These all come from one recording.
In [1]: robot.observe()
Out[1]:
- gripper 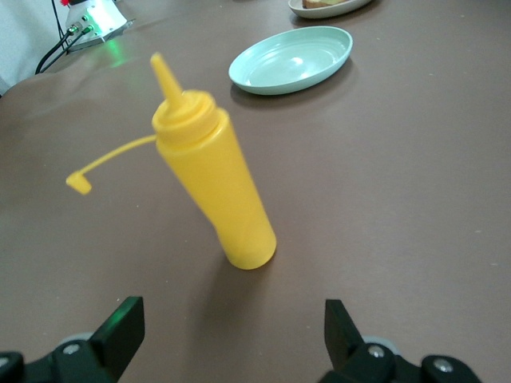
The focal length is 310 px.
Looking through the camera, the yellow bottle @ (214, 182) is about 7.3 inches away.
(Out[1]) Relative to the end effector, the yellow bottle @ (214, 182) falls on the left.
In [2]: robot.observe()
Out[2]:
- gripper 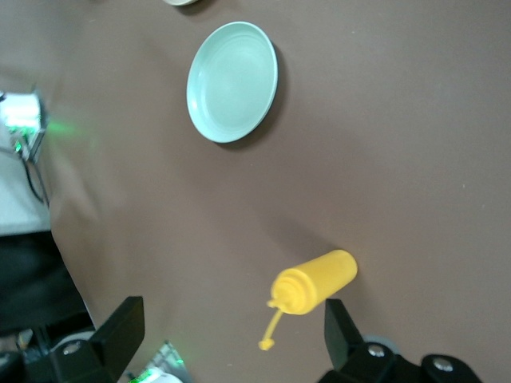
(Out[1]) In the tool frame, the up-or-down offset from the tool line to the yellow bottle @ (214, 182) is 2.5 inches up.
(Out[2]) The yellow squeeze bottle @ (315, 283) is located 6.8 inches from the end effector's fingertips.
